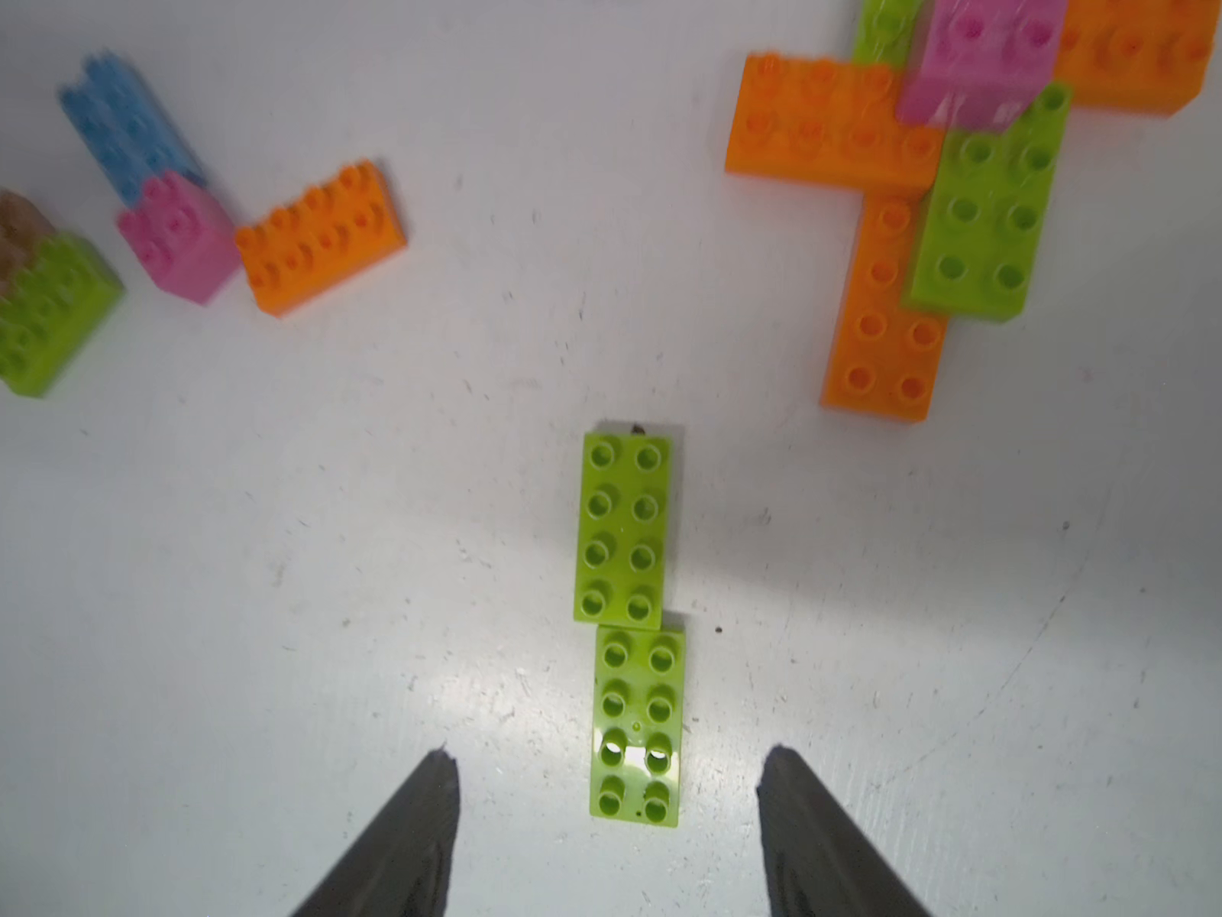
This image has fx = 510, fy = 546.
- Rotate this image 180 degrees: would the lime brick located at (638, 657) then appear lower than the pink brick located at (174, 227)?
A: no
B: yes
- A
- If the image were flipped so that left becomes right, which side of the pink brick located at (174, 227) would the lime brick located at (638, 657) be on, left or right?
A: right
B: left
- B
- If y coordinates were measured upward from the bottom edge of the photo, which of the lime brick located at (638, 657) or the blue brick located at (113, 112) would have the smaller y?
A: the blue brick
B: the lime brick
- B
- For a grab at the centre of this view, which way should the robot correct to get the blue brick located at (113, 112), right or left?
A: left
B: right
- A
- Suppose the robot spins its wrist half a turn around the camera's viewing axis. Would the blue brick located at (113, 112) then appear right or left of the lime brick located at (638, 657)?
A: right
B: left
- A
